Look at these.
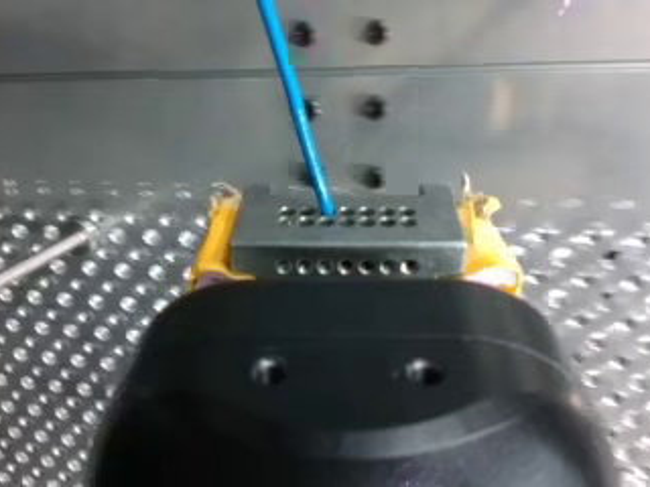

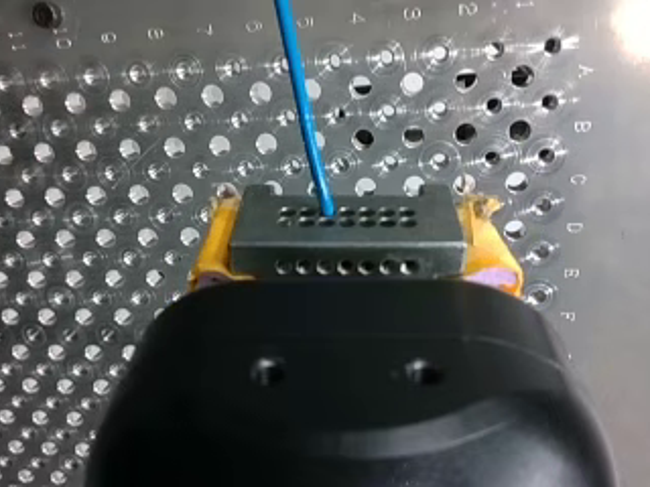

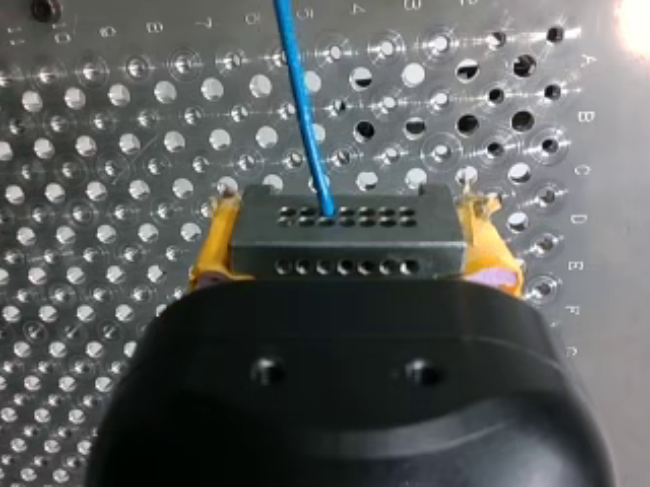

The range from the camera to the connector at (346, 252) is 111 mm.
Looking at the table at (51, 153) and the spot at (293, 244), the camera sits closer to the spot at (293, 244).
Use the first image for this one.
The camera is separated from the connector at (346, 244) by 111 mm.
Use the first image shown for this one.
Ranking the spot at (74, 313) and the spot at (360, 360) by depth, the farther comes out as the spot at (74, 313).
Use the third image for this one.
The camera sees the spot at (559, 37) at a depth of 220 mm.
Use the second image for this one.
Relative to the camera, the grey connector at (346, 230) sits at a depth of 115 mm.
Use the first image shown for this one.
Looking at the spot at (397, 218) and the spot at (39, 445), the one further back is the spot at (39, 445).
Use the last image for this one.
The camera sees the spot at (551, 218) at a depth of 244 mm.
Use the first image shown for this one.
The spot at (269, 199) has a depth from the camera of 125 mm.
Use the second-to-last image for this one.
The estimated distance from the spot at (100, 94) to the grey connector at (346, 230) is 181 mm.
